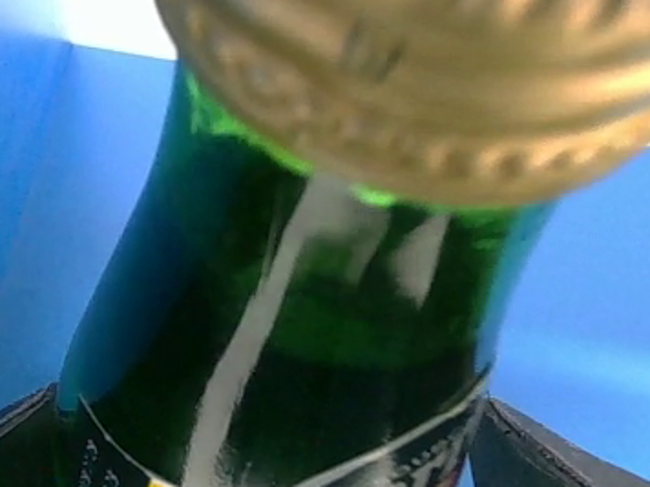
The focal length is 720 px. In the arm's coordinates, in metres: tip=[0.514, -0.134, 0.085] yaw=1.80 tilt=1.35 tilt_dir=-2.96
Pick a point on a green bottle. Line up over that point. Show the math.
Green bottle: at (282, 294)
Going straight down, the gripper lands at: (268, 410)
Offset right in the picture: about -0.007 m
Offset up in the picture: about -0.010 m (as if seen from straight overhead; perspective puts the point's pixel above the landing spot)
Picture right, in the arm's axes = (cos(yaw), sin(yaw)) = (cos(1.80), sin(1.80)) = (-0.227, 0.974)
Picture up, in the arm's axes = (-sin(yaw), cos(yaw)) = (-0.974, -0.227)
Move = offset right * picture right + offset up * picture up = -0.007 * (-0.227, 0.974) + (-0.010) * (-0.974, -0.227) = (0.011, -0.005) m
Goal = tip + move = (0.514, -0.134) + (0.011, -0.005) = (0.525, -0.139) m
Distance to move = sqrt(0.011^2 + (-0.005)^2) = 0.012 m
Lined up already (within 0.02 m)? 0.012 < 0.02, so yes
